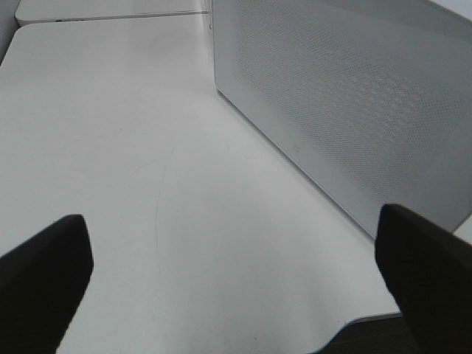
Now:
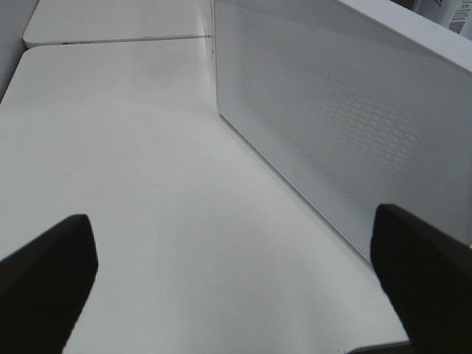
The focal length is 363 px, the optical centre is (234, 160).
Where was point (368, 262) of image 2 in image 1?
[368, 235]
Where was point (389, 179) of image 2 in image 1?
[392, 149]
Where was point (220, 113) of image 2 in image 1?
[218, 90]
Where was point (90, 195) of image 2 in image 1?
[87, 172]
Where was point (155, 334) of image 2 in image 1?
[155, 307]
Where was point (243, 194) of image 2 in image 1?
[243, 170]
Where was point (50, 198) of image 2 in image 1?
[47, 175]
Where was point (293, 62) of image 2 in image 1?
[294, 30]
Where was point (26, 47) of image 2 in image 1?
[19, 25]
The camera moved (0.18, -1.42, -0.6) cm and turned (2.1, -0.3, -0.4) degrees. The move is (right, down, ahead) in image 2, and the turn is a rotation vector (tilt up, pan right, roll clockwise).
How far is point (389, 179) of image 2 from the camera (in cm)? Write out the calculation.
Match in image 1: (392, 149)
Lens distortion: small
Without the rotation = (392, 149) rotated by (-2.1, 0.3, 0.4) degrees = (394, 163)
Disparity in y = 163 - 179 = -16 px
Pixels from centre = 163 - 160 = 3 px
Depth = (focal length * move down - pixels from centre * move ahead) / disparity = (363 * (-1.42) - 3 * (-0.6)) / (-16) = (-515.46 - (-1.8)) / (-16) = -513.66 / (-16) = 32.1 cm
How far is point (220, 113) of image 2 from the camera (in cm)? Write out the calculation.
Match in image 1: (218, 90)
Lens distortion: small
Without the rotation = (218, 90) rotated by (-2.1, 0.3, 0.4) degrees = (220, 104)
Disparity in y = 104 - 113 = -9 px, too small to triangulate
Depth by eye ~ 56.2 cm
